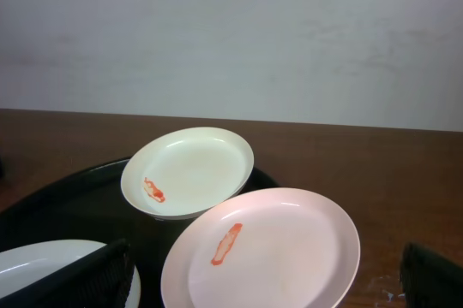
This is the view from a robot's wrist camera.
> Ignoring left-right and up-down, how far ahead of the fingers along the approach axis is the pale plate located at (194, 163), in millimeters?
~318 mm
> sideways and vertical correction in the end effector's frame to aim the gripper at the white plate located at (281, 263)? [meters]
right: 0.015 m, then down: 0.139 m
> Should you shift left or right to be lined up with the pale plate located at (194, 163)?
left
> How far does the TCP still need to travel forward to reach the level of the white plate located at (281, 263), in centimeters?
~12.9 cm
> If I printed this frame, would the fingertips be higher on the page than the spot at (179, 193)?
no
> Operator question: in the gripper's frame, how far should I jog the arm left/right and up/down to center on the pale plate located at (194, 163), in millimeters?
left: 113 mm, then down: 125 mm
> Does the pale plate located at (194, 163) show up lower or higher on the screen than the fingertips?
higher
